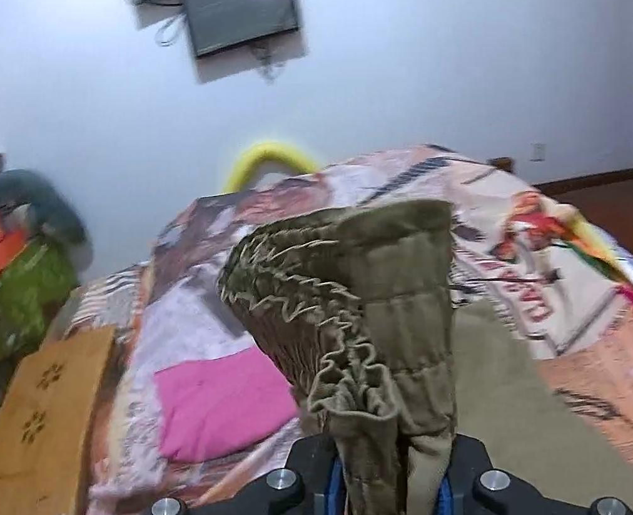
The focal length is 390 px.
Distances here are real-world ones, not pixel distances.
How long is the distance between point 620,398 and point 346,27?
1.47m

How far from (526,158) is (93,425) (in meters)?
1.97

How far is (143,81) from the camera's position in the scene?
4.231 ft

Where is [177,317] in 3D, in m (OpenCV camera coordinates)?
(-0.240, 0.095, 0.625)

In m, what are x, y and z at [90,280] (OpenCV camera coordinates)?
(-1.095, 0.066, 1.620)

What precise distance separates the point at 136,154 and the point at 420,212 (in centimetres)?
159.5

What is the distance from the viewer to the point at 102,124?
1.33 meters

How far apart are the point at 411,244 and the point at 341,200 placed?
68.4 centimetres

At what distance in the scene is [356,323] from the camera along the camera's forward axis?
0.09 m

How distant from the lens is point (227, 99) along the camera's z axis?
1.38 meters

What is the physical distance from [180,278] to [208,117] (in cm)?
93.0

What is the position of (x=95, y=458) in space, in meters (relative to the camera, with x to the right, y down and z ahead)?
(-0.383, 0.304, 0.494)

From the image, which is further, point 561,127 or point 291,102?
point 561,127

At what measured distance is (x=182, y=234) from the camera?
0.79 meters

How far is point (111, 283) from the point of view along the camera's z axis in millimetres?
980

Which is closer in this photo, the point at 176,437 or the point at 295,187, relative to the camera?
the point at 176,437

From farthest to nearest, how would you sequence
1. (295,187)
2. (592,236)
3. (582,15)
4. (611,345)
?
(582,15), (295,187), (592,236), (611,345)

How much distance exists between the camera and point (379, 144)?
155.7cm

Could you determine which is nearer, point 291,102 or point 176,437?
point 176,437

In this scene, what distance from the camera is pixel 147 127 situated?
1.38 m

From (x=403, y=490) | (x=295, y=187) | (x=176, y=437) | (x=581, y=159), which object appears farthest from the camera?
(x=581, y=159)

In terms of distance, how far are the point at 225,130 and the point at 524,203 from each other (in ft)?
3.93

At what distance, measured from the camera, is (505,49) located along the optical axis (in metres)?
1.39
